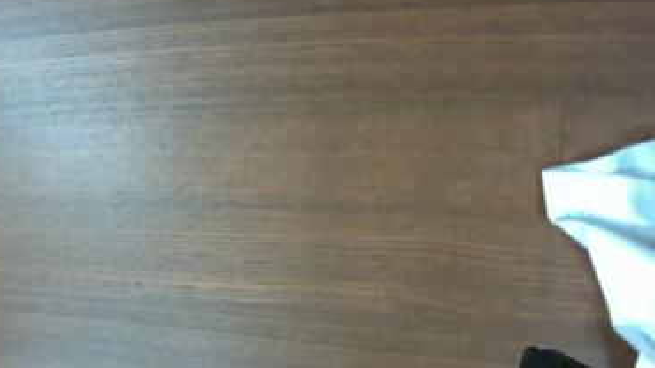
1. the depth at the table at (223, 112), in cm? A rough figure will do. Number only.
30
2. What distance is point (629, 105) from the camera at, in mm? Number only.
274
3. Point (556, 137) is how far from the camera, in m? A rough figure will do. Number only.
0.28
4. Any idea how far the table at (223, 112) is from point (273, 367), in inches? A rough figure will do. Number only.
6
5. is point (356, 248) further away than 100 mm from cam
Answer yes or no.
yes
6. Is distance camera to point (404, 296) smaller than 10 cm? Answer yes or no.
no
